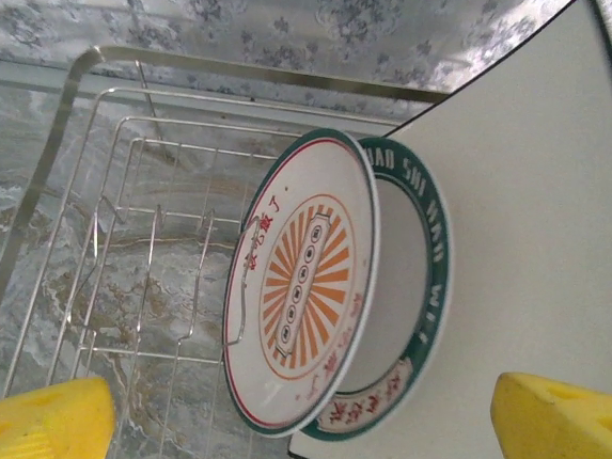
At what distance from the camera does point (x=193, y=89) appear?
16.2 in

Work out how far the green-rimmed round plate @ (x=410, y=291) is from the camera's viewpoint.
8.2 in

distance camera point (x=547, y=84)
7.3 in

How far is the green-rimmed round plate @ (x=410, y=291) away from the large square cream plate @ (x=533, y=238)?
2.4 in

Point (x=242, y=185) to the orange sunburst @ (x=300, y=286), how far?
6.0 in

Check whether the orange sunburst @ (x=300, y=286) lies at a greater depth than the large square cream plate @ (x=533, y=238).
yes

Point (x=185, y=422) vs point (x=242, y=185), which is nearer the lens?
point (x=185, y=422)

